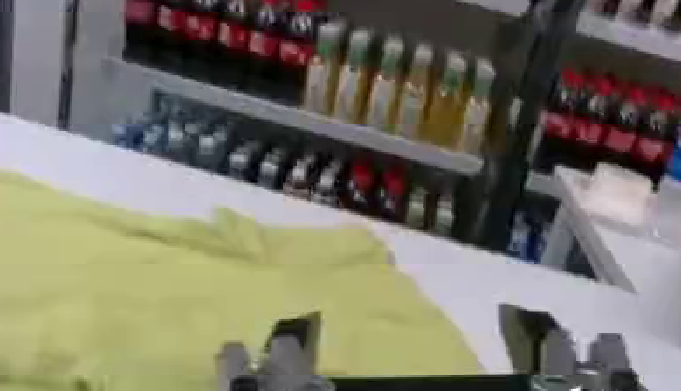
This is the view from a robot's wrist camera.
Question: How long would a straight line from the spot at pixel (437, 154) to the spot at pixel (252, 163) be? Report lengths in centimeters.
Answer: about 45 centimeters

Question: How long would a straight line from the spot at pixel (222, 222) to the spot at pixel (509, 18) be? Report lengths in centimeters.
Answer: about 123 centimeters

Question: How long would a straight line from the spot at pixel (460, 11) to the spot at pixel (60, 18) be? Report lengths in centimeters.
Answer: about 130 centimeters

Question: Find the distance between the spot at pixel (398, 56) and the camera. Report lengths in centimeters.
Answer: about 127 centimeters

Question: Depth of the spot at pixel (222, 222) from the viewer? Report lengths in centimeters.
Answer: about 51 centimeters

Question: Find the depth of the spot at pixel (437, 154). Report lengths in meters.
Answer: about 1.28 meters

